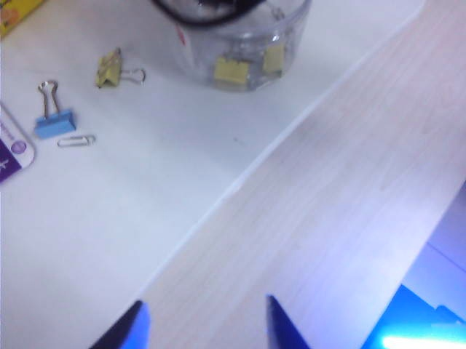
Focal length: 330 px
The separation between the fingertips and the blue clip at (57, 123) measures 0.210m.
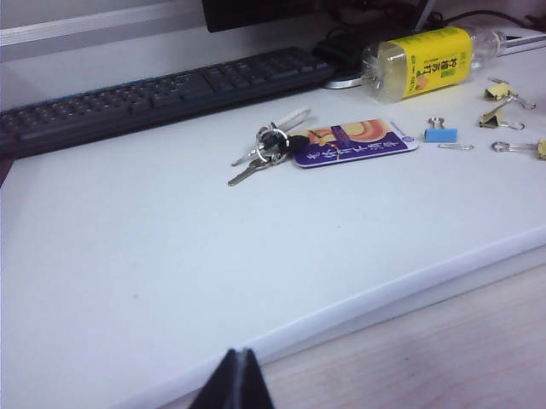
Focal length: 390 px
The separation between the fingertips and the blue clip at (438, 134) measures 0.311m.
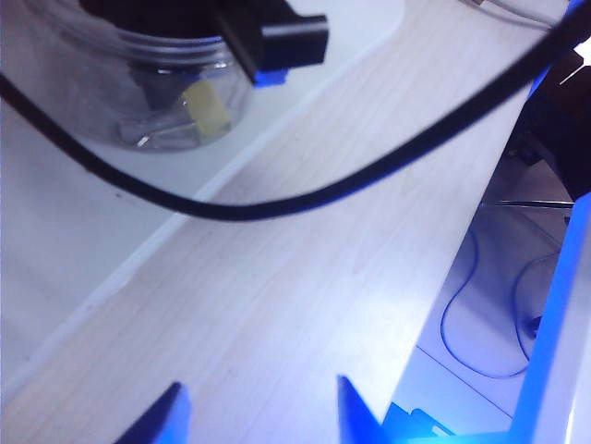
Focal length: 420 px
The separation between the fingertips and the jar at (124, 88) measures 0.139m.
